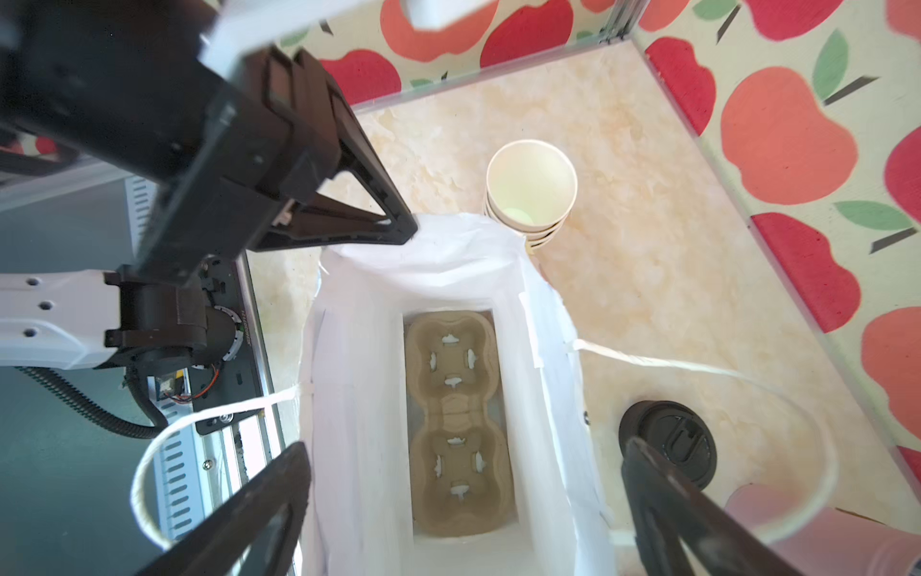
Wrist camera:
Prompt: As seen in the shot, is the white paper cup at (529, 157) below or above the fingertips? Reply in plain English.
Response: The white paper cup at (529, 157) appears above the fingertips in the shot.

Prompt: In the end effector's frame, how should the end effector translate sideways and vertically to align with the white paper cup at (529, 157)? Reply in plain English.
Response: You'd move 65 mm to the right and 44 mm up.

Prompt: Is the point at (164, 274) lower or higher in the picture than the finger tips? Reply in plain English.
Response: The point at (164, 274) is higher in the picture.

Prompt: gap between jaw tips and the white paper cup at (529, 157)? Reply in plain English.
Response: Close to 291 mm.

